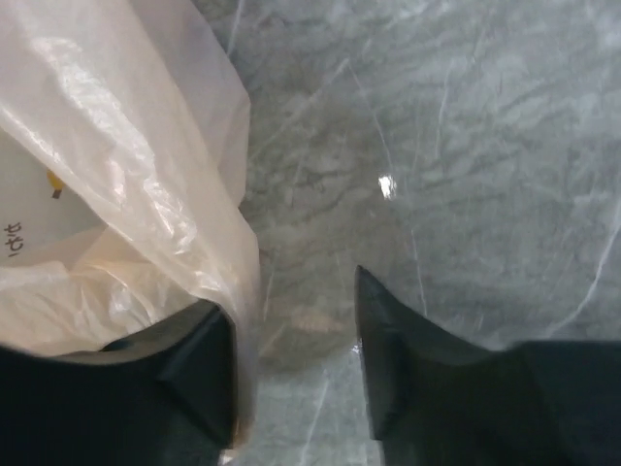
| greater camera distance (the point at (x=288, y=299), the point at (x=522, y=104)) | the point at (x=288, y=299) |
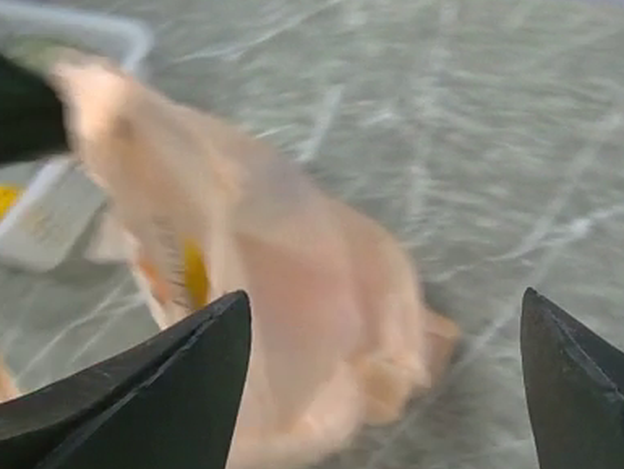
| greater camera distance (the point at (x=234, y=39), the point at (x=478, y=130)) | the point at (x=234, y=39) |
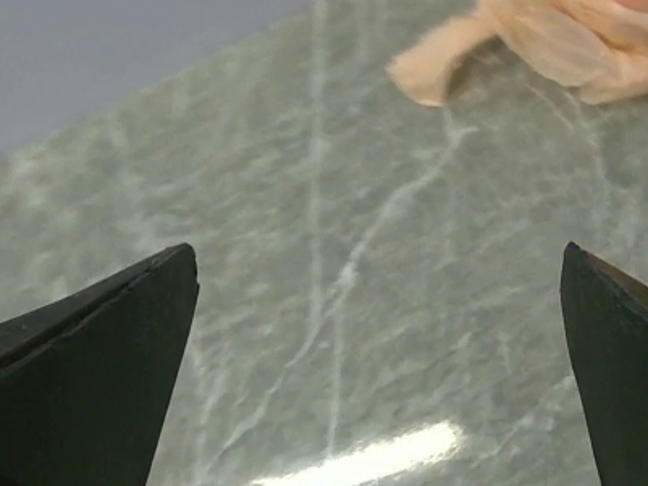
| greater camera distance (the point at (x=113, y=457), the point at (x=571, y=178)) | the point at (x=571, y=178) |
